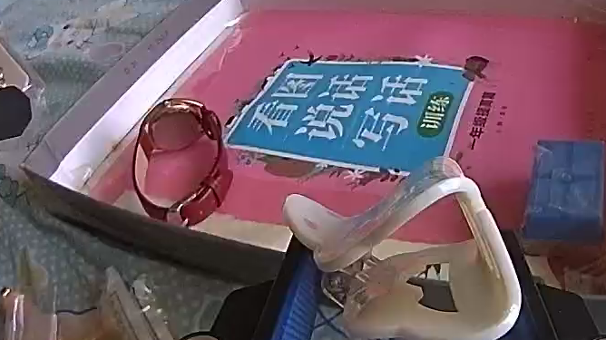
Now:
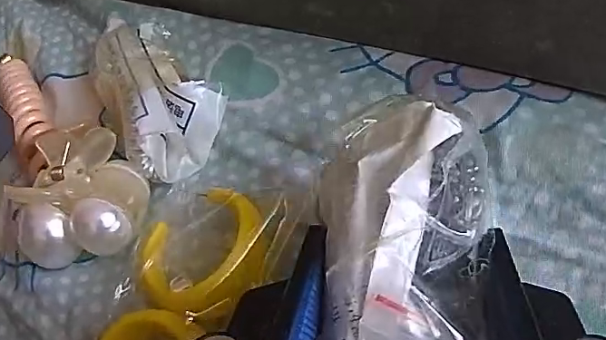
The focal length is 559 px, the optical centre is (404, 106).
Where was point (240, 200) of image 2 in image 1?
out of view
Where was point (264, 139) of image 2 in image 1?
out of view
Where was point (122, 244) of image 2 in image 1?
out of view
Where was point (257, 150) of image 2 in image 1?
out of view
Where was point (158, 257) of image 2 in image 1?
out of view
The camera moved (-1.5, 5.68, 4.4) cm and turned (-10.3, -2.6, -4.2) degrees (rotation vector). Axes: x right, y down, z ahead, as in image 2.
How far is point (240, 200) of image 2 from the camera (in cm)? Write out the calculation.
Match in image 1: out of view, so can't triangulate
Depth by eye ~ 14.8 cm
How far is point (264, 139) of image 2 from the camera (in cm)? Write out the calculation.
Match in image 1: out of view, so can't triangulate
Depth by eye ~ 16.2 cm
